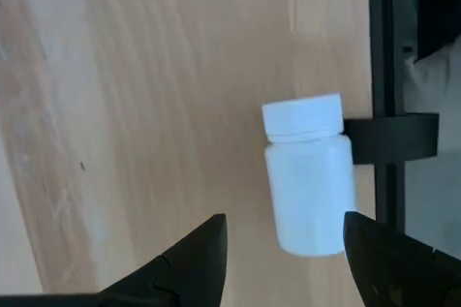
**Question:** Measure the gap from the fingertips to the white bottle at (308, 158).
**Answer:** 3.5 centimetres

